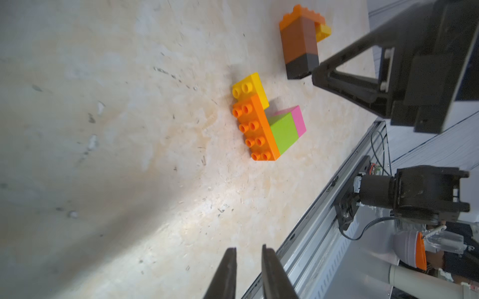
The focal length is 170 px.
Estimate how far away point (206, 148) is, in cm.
15.5
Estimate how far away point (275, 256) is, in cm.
8.5
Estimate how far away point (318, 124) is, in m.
0.28
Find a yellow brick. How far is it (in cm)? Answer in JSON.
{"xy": [248, 87], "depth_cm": 15.2}
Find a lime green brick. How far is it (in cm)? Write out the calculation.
Position in the image: (282, 122)
Edge pixels: (279, 115), (289, 146)
Span in pixels = √((289 - 279)² + (146 - 115)²) = 33 px
Real span ≈ 3.3 cm
Distance = focal length × real span / span in pixels = 170 × 3.3 / 33 = 17.0 cm
